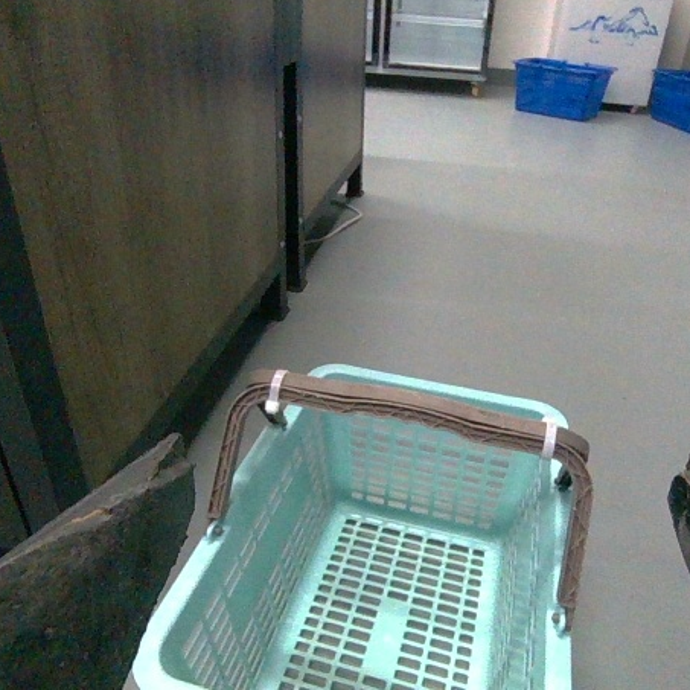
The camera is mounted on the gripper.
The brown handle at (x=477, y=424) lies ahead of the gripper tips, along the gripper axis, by 25.8 centimetres.
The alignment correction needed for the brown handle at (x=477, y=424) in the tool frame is 5.7 centimetres right and 20.2 centimetres down.
